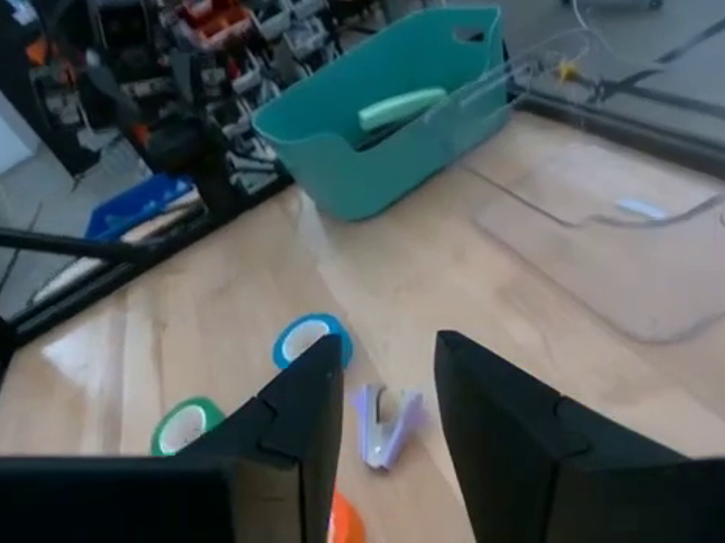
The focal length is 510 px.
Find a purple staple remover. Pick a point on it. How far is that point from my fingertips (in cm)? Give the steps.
Where the fingertips would meet: at (389, 352), depth ~ 10.9 cm
Purple staple remover: at (380, 434), depth ~ 33.1 cm
Forward = object depth - fingertip depth = 33.1 - 10.9 = 22.2 cm
Right of the fingertips ~ 1.6 cm
Down from the fingertips ~ 9.1 cm
Distance = sqrt(forward**2 + right**2 + down**2) = sqrt(22.2**2 + 1.6**2 + 9.1**2) = 24.0 cm
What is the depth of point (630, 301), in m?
0.34
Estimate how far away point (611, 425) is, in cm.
6.6
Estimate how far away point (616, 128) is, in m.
0.47
